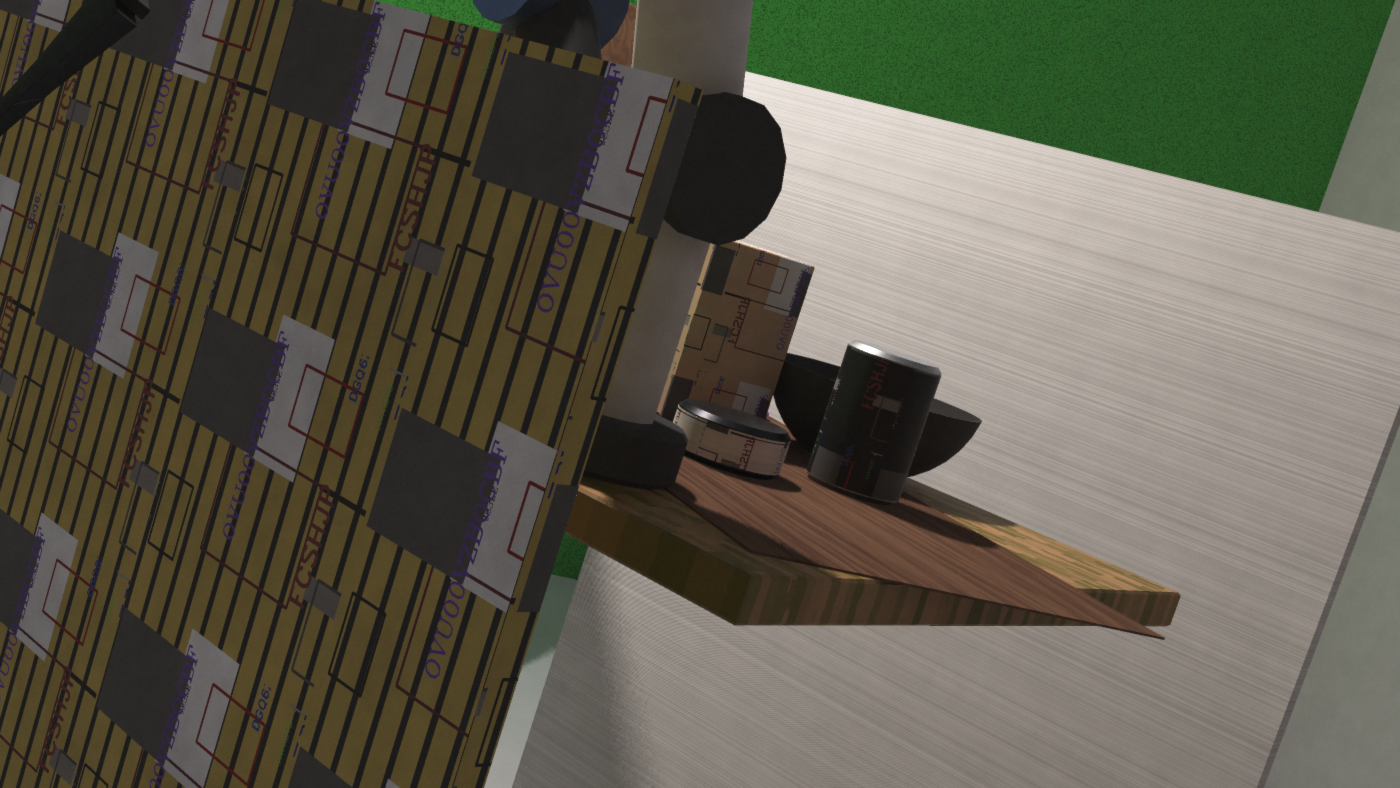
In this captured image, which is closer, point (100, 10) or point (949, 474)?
point (100, 10)

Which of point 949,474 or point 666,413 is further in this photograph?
point 949,474

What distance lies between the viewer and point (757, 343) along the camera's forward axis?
4.328 feet

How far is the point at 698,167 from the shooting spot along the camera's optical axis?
936 mm

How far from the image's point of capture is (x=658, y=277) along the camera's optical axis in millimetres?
964

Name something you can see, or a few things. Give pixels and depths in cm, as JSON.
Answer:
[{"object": "can", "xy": [873, 423], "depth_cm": 119.4}]

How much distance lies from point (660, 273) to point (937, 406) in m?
0.547

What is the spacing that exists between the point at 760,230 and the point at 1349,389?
2.394 feet

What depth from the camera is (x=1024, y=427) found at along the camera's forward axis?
1712 millimetres

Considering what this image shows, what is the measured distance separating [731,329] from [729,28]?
0.402 meters

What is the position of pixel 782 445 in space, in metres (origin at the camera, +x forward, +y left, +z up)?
(1.151, -0.059, -0.037)

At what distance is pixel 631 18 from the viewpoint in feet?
9.182

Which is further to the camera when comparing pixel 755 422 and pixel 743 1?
pixel 755 422

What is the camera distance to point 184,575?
2.802 ft

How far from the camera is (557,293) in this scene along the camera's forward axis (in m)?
0.702

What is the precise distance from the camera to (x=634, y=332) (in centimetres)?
96.6

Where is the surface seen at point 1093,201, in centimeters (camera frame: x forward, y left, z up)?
(169.1, -41.1, 20.1)

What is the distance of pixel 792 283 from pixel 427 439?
618mm
